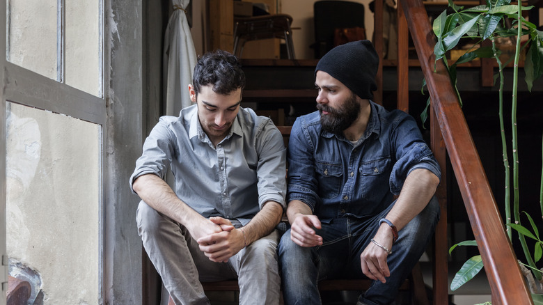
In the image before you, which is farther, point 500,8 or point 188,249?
point 188,249

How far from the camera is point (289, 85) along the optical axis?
288 cm

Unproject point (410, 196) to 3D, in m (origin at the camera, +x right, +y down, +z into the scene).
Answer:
(0.43, 0.14, 1.53)

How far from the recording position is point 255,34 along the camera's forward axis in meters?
3.97

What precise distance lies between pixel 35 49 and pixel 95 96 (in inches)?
16.3

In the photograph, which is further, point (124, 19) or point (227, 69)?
point (124, 19)

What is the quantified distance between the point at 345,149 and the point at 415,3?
0.56m

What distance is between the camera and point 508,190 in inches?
54.2

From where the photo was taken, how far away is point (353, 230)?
172 cm

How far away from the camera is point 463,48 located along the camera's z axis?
491 centimetres

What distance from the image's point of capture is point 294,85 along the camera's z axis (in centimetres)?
288

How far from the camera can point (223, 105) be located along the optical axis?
5.53 feet

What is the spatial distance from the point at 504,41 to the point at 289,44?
5.14 feet

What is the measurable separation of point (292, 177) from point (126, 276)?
2.70ft

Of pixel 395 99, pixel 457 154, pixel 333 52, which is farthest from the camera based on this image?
pixel 395 99

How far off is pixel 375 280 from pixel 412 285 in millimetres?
224

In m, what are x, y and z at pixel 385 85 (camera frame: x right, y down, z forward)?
(0.67, -0.40, 2.91)

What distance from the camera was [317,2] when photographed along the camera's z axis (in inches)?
209

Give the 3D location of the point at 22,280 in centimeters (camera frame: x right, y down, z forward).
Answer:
(-72, 37, 142)

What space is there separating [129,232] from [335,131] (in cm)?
94

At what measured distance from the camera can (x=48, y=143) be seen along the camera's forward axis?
5.17 ft

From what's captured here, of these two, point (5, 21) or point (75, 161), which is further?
point (75, 161)

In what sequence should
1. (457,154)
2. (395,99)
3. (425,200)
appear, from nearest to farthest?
(457,154) → (425,200) → (395,99)
